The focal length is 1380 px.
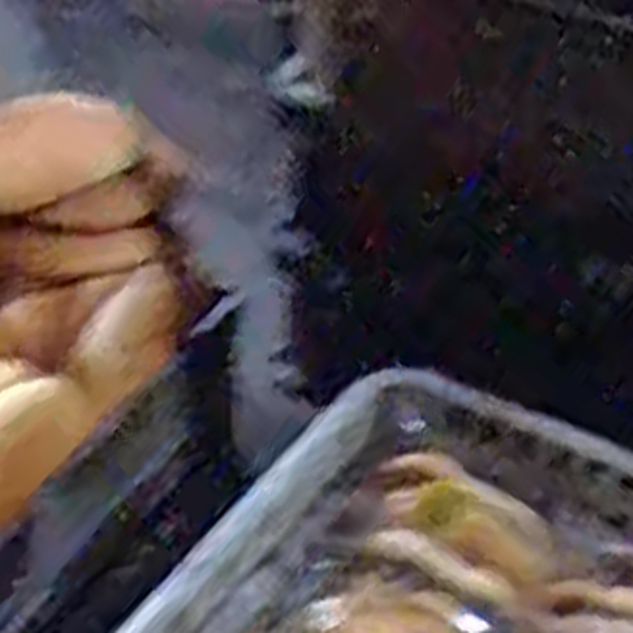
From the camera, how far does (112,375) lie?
97.5cm

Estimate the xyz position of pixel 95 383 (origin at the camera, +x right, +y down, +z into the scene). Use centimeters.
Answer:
(-15.3, 4.6, 96.6)

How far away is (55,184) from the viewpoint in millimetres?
952

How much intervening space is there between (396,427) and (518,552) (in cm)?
12.2

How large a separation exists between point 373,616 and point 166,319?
26.8 cm

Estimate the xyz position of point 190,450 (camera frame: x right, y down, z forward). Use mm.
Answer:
(-92, 98, 1013)

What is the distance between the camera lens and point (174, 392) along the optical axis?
3.306ft

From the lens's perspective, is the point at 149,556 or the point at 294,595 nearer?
the point at 294,595

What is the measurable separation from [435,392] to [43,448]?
276 mm

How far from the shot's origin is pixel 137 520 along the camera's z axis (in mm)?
975

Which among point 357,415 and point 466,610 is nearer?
point 466,610

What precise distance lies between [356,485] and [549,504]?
133mm

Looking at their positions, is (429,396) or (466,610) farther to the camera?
(429,396)

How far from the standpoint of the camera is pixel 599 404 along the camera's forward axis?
98.4 cm

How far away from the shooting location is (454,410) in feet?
3.165

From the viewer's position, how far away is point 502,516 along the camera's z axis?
932 mm

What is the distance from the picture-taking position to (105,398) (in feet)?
3.200

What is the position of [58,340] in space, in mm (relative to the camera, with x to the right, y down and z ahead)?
(-176, 16, 955)

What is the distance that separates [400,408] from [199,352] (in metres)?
0.158

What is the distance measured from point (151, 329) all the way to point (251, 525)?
17.0cm

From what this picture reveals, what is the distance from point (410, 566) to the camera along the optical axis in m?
0.907
